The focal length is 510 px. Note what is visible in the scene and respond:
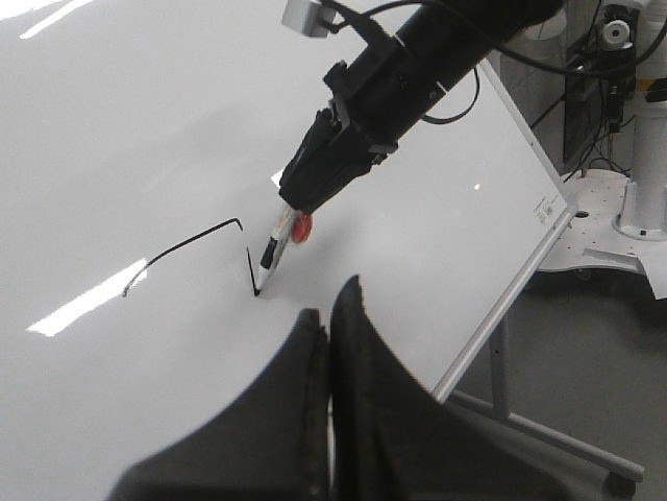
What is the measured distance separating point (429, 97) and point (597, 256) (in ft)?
4.793

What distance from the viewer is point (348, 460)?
2.93 inches

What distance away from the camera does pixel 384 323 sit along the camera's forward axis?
1.658ft

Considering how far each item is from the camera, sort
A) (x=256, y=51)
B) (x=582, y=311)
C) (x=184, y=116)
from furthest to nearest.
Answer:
(x=582, y=311) > (x=256, y=51) > (x=184, y=116)

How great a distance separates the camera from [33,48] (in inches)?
15.09

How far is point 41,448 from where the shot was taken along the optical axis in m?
0.327

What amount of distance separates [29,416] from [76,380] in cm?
3.3

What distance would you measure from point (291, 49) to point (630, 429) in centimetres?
119.5

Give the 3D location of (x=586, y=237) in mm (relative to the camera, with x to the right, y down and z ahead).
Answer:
(822, 25, 1690)

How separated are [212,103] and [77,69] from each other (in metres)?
0.107

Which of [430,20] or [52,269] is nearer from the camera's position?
[430,20]

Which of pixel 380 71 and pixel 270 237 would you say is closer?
pixel 380 71

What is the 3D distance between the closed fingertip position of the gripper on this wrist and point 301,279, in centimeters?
33.9

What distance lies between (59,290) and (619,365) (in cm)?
141.7

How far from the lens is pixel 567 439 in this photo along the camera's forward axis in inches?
44.97

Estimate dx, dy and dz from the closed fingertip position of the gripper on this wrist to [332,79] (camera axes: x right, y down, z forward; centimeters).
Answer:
(0.0, -13.9, 24.8)

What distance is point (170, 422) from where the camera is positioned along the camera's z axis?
365mm

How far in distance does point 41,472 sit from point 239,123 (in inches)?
11.86

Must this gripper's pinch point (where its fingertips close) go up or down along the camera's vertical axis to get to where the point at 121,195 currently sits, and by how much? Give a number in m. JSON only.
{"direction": "up", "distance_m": 0.059}

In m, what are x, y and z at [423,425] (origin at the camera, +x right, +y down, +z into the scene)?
(0.012, 0.026, 0.068)

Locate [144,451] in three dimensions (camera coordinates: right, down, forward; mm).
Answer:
(-129, 151, 354)

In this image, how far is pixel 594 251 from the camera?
161.8cm

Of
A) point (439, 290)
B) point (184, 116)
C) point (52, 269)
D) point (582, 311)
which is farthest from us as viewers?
point (582, 311)

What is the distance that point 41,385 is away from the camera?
337 mm

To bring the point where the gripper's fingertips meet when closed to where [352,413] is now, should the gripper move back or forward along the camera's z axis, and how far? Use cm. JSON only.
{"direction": "back", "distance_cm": 4.1}

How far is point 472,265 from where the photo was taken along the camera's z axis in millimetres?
604

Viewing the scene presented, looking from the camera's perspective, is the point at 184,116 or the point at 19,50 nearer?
the point at 19,50
